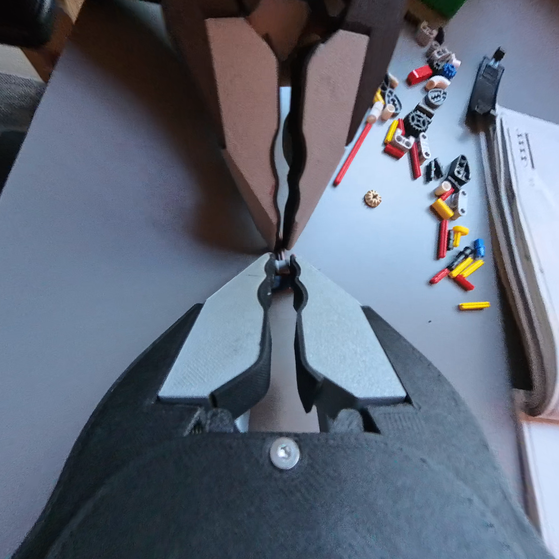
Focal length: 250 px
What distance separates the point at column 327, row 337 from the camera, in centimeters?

Approx. 8.1 centimeters.

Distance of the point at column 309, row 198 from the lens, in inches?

Approx. 5.2 inches.

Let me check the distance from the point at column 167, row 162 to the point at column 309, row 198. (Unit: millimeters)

Approx. 97 millimeters.

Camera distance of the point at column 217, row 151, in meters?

Approx. 0.169 meters.

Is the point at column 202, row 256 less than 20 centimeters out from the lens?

Yes.

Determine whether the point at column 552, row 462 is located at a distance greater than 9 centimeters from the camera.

Yes.

